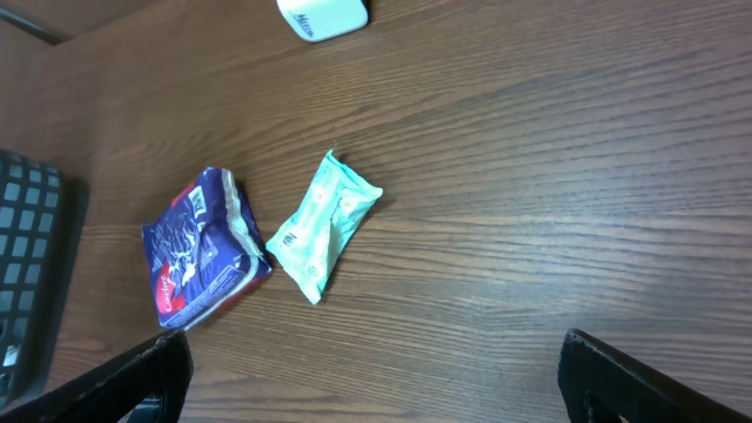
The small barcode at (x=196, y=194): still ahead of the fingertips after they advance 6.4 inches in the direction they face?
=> Yes.
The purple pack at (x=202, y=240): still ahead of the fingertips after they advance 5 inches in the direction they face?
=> Yes.
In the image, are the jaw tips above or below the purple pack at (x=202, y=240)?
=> The jaw tips appear below the purple pack at (x=202, y=240) in the image.
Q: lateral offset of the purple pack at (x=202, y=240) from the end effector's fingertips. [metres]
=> Should be 0.171 metres to the left.
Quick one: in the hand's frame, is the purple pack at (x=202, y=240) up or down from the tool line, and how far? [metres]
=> The up/down move of the end effector in its own frame that lines it up with the purple pack at (x=202, y=240) is 0.114 metres down.
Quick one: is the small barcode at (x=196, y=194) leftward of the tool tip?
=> Yes.
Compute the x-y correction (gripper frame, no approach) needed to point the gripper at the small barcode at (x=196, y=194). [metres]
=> Go 0.185 metres to the left and 0.079 metres down.
